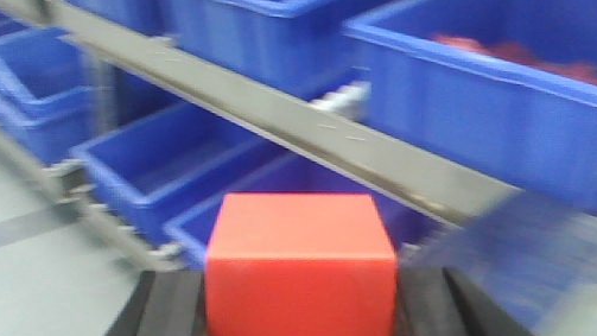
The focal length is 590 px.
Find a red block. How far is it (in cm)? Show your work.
Location: (298, 300)
Edges: (205, 306), (394, 306)
Apparent size = 394 - 205 = 189 px
True size ≈ 3.5 cm
Distance from the camera = focal length * true size / apparent size = 590 * 3.5 / 189 = 10.9 cm
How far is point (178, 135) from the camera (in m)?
1.758
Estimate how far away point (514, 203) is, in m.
0.701
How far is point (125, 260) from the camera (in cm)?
178.5
